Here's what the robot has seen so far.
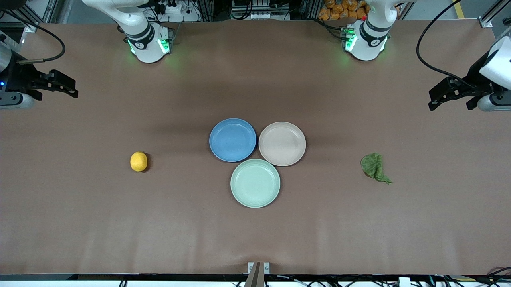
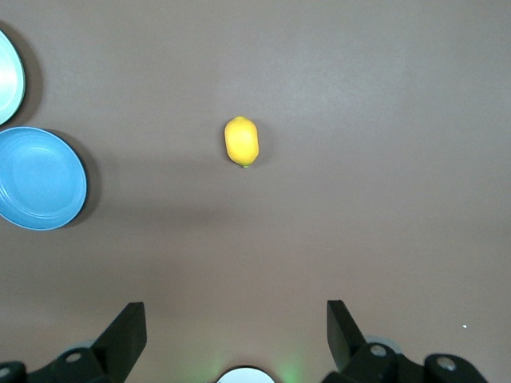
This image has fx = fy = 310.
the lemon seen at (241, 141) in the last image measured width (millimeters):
58
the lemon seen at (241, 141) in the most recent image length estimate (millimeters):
89
